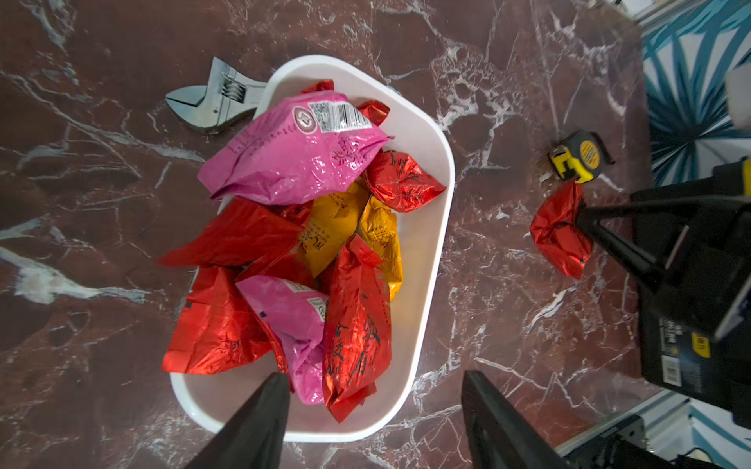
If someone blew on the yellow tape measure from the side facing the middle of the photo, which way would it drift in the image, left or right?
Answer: right
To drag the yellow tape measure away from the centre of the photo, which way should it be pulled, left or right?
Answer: right
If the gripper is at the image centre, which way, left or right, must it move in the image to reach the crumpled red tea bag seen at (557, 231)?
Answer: right
